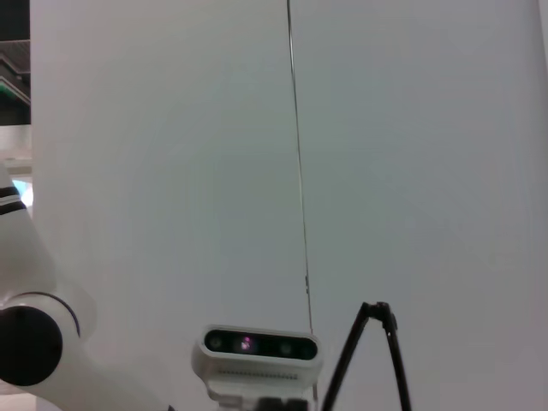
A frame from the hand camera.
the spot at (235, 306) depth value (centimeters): 76
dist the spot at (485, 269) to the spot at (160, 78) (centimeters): 55
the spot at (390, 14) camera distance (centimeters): 75
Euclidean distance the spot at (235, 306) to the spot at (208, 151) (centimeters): 23
